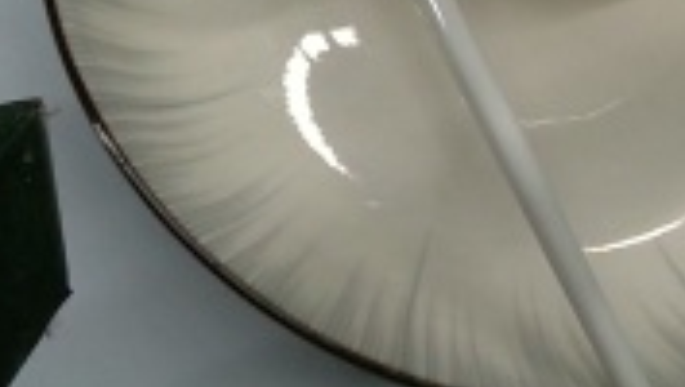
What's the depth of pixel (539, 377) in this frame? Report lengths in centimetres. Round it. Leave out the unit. 13
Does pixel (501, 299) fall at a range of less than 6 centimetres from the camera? no
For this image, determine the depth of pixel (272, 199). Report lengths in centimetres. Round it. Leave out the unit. 15
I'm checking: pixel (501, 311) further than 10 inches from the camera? no
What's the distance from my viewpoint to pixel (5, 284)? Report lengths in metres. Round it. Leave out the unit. 0.08
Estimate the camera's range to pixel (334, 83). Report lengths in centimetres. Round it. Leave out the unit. 16
